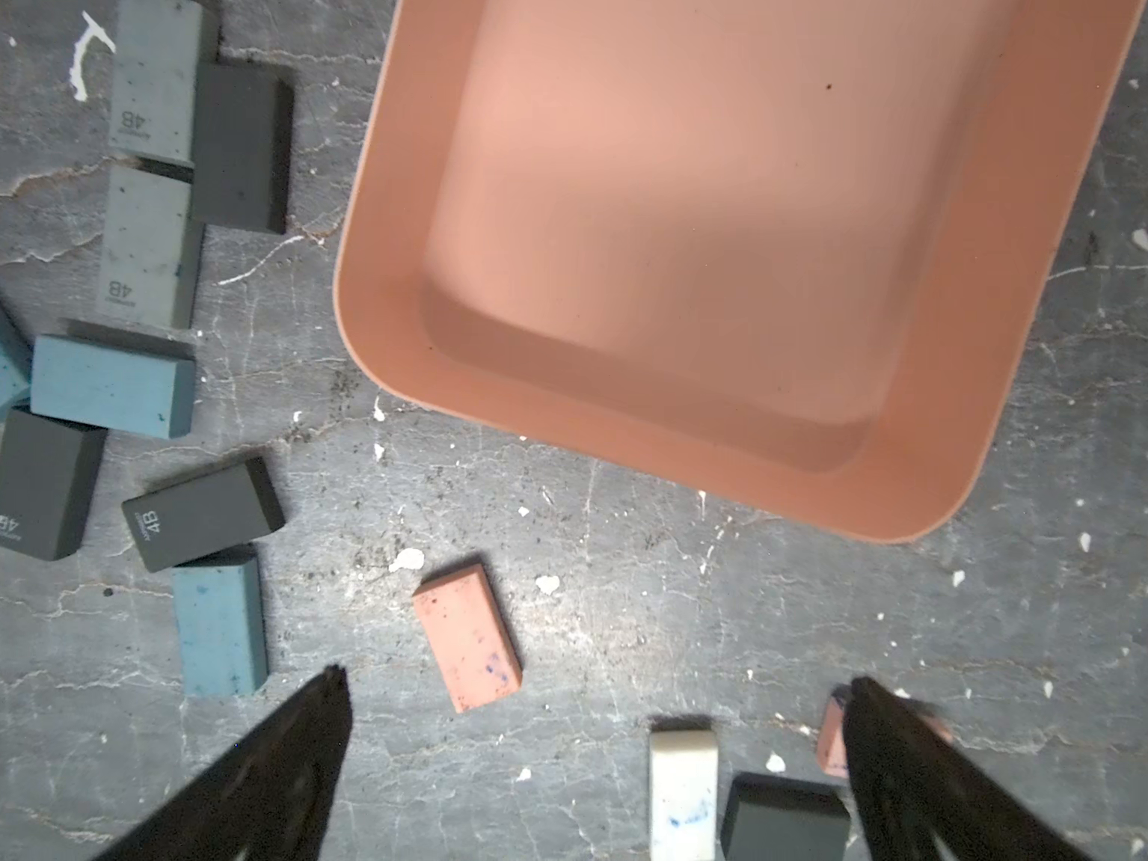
Sweeping across the image from its left edge, which of the white eraser seen at (x=680, y=750) or the blue eraser seen at (x=102, y=385) would the gripper draw level with first? The blue eraser.
If the image is read out row by row starting from the top, is the white eraser seen at (x=680, y=750) reached before the blue eraser seen at (x=102, y=385)? No.
If this photo were flipped top to bottom, would the white eraser seen at (x=680, y=750) appear to the right or left of the teal eraser seen at (x=217, y=585)? Right.
Ranking the objects by how close they appear to the image's bottom edge, closest first, does the white eraser seen at (x=680, y=750) rank above the teal eraser seen at (x=217, y=585)? Yes.
